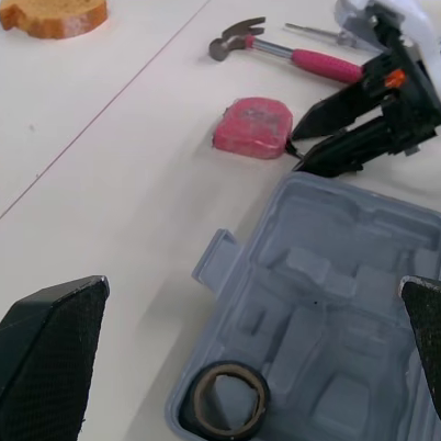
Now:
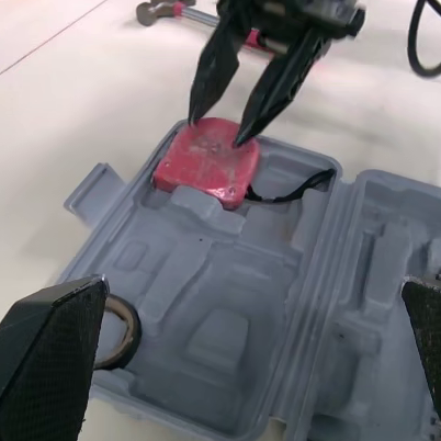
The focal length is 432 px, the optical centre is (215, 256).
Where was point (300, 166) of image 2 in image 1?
[407, 222]
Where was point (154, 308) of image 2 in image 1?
[282, 379]
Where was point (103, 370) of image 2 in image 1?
out of view
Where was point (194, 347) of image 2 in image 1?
[322, 416]
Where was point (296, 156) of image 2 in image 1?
[402, 209]
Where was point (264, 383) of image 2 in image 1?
out of view
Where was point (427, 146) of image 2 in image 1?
out of view
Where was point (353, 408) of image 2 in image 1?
out of view
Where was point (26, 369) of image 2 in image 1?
on the gripper
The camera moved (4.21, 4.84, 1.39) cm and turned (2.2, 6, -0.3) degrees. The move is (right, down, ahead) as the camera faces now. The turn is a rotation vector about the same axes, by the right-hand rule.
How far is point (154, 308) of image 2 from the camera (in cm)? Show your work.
Match in image 1: (282, 379)
Lens distortion: small
With the camera's turn undone = (282, 379) rotated by (-2.2, -6, 0.3) degrees = (236, 396)
Shift in y = 396 - 308 = 88 px
Pixels from centre = 396 - 256 = 140 px
Depth = (focal length × move down - pixels from centre × move ahead) / shift = (432 × 4.84 - 140 × 1.39) / 88 = (2090.88 - 194.6) / 88 = 1896.28 / 88 = 21.5 cm
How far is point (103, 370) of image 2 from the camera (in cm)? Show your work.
Match in image 1: out of view, so can't triangulate
Depth by eye ≈ 19.9 cm
